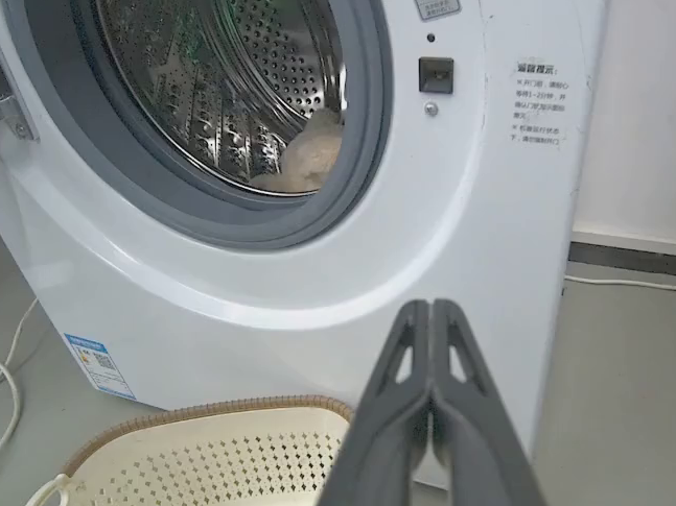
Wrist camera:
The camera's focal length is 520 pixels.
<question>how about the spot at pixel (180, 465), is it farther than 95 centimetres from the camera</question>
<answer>No</answer>
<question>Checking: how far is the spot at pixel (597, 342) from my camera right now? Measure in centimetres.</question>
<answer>75.2 centimetres</answer>
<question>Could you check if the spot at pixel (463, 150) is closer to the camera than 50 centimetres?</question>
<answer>Yes</answer>
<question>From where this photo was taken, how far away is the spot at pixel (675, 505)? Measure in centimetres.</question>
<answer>52.2 centimetres</answer>
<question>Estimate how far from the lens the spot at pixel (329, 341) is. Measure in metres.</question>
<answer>0.491 metres</answer>
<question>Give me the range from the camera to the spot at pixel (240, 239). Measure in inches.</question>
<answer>19.5 inches</answer>
